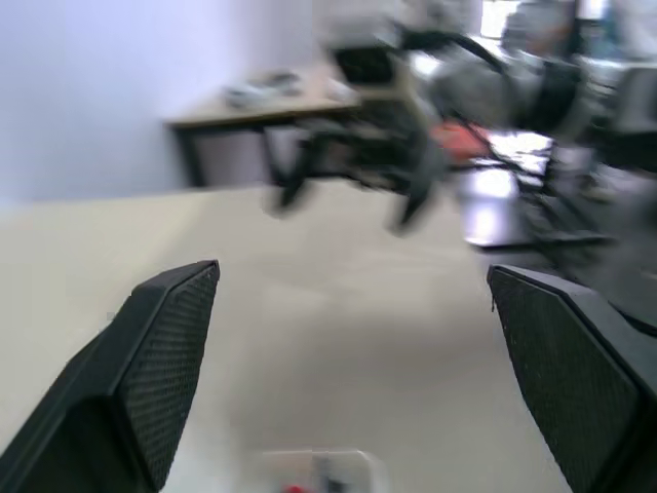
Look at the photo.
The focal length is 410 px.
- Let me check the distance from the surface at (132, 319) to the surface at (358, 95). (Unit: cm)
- 23.5 cm
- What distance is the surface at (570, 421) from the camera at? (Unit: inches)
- 2.7 in
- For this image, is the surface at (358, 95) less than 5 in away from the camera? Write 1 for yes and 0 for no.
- 0
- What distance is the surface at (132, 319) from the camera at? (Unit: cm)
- 6.7 cm
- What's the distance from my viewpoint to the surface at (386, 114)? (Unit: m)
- 0.268 m
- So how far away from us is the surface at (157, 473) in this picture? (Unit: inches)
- 2.6 in
